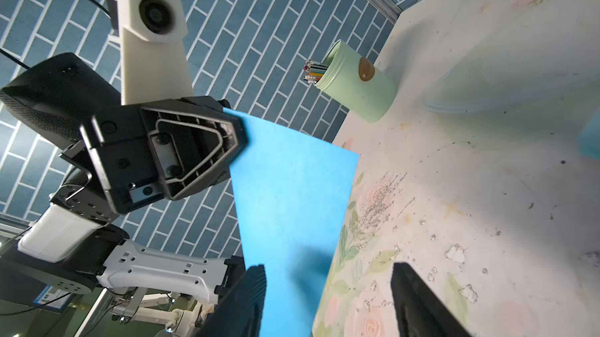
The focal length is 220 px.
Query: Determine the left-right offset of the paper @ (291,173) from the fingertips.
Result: left: 18 mm
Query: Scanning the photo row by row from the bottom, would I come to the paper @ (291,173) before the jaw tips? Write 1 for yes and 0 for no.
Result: 0
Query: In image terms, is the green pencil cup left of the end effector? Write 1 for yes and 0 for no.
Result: 0
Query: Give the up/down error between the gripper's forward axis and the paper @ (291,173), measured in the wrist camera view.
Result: up: 20 mm
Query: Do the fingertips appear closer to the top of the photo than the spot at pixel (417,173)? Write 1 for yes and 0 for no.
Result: 0
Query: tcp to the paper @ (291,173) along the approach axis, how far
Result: ~41 mm
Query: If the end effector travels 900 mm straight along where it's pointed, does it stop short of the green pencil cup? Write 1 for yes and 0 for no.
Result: 0
